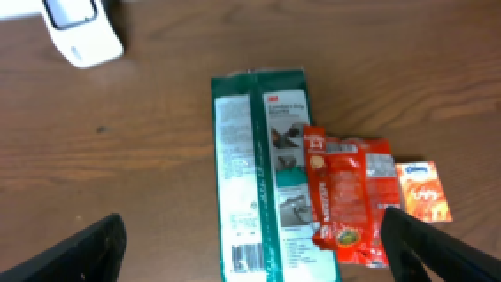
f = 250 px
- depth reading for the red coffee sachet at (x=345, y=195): 30.9 centimetres
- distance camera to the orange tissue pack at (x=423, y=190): 31.1 centimetres
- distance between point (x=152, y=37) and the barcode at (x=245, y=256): 39.5 centimetres
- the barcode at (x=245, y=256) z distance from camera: 29.5 centimetres
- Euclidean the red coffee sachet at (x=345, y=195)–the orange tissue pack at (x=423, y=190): 9.7 centimetres
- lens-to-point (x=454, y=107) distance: 38.3 centimetres
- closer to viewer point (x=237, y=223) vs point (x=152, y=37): Point (x=237, y=223)
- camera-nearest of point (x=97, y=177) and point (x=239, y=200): Point (x=239, y=200)
